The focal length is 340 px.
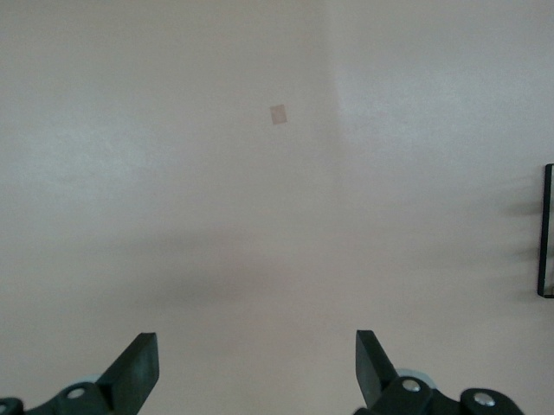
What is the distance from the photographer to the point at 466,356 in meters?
0.59

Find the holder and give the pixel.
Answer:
(547, 234)

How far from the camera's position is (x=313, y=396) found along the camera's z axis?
61.4 cm

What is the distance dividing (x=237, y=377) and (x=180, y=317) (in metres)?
0.15

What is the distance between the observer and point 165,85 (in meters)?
0.56

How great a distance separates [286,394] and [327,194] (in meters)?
0.38

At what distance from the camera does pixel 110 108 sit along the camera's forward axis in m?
0.57

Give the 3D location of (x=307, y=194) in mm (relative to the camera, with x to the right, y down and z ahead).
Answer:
(47, -29, 569)

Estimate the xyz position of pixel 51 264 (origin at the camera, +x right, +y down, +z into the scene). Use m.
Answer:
(-0.417, 0.098, 0.608)

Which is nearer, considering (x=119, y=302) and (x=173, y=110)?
(x=173, y=110)

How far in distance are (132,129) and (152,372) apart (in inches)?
20.19

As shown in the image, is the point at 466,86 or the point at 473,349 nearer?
the point at 466,86

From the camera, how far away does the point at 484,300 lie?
0.58 meters

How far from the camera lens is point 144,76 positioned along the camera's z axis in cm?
55.8

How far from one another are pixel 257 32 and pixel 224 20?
57mm

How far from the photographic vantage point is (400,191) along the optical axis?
56.1 centimetres

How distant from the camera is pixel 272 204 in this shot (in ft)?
1.88
